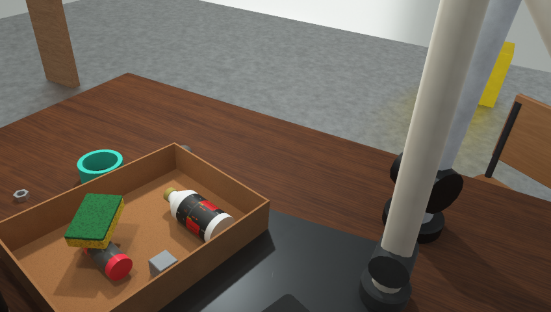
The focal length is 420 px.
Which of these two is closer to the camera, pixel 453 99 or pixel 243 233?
pixel 453 99

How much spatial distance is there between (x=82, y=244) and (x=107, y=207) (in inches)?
3.02

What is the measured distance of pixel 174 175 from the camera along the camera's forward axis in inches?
39.05

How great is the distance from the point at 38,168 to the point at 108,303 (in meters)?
0.467

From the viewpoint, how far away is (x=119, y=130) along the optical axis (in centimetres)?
115.6

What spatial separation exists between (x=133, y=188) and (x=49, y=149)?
29.7 cm

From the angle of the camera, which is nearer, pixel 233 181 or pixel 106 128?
pixel 233 181

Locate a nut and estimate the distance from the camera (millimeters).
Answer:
(21, 195), 887 millimeters

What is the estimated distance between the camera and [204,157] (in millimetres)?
1069

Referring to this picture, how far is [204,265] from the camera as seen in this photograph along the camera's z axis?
2.427 feet

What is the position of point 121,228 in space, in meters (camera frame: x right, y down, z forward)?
(-0.309, 0.146, 0.838)

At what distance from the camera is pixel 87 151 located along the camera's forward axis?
1061 mm

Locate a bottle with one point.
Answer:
(110, 260)

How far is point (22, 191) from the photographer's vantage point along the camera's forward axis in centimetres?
90.1

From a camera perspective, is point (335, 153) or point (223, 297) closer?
point (223, 297)

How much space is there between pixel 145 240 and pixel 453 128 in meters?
0.612

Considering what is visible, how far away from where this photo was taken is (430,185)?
583 mm

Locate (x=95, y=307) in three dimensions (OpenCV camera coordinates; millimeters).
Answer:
(-295, 249, 684)

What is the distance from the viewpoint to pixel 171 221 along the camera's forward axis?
0.861 m

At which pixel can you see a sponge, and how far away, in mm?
(95,221), 741 mm
